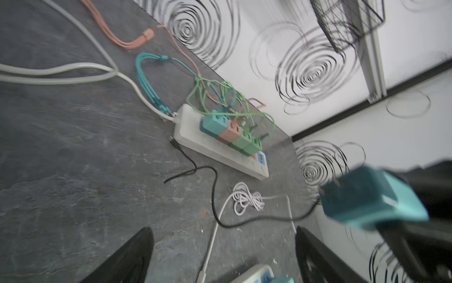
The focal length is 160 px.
Increasing the gripper's distance from the long power strip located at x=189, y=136 requires a lateral move to the right.
Looking at the gripper, you'd find the teal plug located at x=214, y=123 off to the left in this shot.
